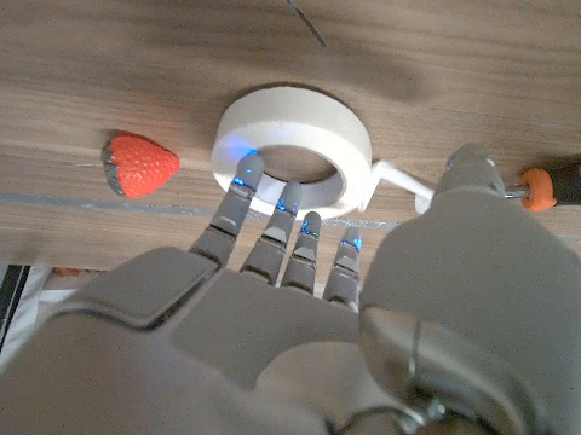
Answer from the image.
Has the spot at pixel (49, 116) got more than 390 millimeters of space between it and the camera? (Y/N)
N
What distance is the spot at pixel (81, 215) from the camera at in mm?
331 millimeters
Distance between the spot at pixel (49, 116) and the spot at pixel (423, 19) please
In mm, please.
242 millimeters
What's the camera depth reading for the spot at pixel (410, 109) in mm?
174 millimeters
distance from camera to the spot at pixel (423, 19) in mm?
129 millimeters
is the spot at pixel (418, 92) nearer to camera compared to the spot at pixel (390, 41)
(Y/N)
N
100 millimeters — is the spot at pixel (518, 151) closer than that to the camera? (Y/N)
N
